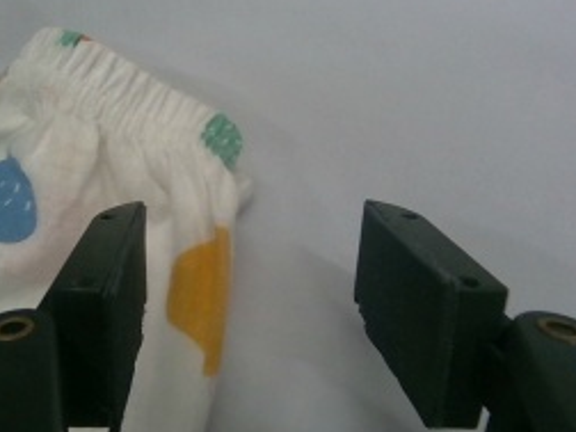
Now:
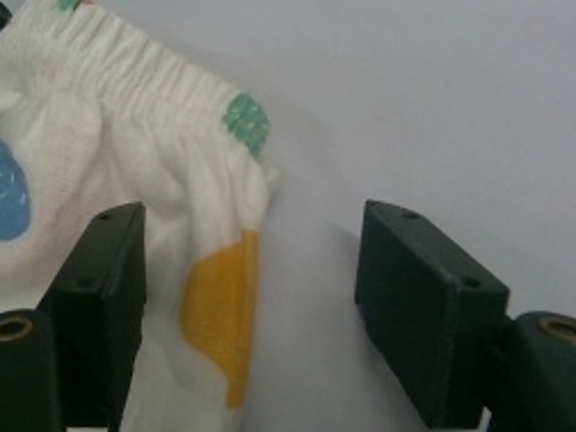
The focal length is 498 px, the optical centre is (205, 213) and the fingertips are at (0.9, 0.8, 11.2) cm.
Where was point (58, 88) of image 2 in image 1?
[61, 111]
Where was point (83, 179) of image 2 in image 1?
[83, 187]
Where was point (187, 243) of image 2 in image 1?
[170, 240]
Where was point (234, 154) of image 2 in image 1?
[210, 165]
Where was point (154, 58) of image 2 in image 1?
[142, 85]
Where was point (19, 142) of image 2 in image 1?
[28, 157]
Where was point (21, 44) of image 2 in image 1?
[29, 74]
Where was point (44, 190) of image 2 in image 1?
[49, 197]
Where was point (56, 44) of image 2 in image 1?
[59, 74]
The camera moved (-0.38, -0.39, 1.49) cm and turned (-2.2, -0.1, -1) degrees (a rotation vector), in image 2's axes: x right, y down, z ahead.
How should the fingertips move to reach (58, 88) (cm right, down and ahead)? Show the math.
In image 1: (61, 111)
Lens distortion: small
Corrected for the turn = (61, 111) rotated by (2.2, 0.1, 1) degrees = (63, 88)
Parallax in x = 63 - 58 = 5 px, too small to triangulate
Estimated depth ~ 11.8 cm
Right of the camera = (x - centre x) * depth / focal length = (58 - 205) * 11.8 / 498 = -3.5 cm
Down from the camera = (y - centre y) * depth / focal length = (88 - 213) * 11.8 / 498 = -3.0 cm
Offset = (right, down, depth) - fingertips = (-3.5, -3.0, 11.8) - (0.9, 0.8, 11.2) = (-4.4, -3.8, 0.6) cm
Between the fingers? no
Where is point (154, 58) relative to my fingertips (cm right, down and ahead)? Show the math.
In image 1: (142, 85)
Lens distortion: small
Corrected for the turn = (142, 85) rotated by (2.2, 0.1, 1) degrees = (145, 63)
Parallax in x = 145 - 154 = -9 px, too small to triangulate
Estimated depth ~ 12.0 cm
Right of the camera = (x - centre x) * depth / focal length = (154 - 205) * 12.0 / 498 = -1.2 cm
Down from the camera = (y - centre y) * depth / focal length = (58 - 213) * 12.0 / 498 = -3.7 cm
Offset = (right, down, depth) - fingertips = (-1.2, -3.7, 12.0) - (0.9, 0.8, 11.2) = (-2.1, -4.5, 0.8) cm
Between the fingers? no
